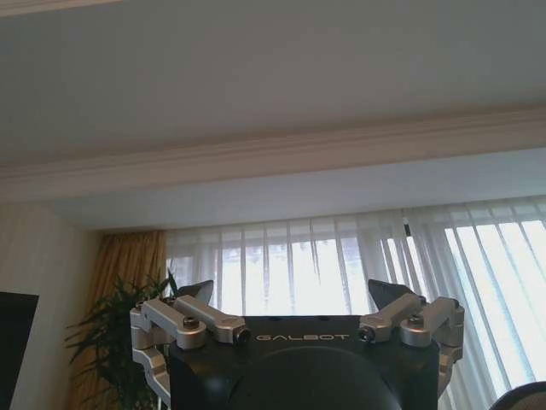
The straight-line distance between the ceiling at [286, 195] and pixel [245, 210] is 0.37 meters.
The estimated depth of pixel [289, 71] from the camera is 1.56 meters.
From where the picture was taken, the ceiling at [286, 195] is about 2.21 meters away.
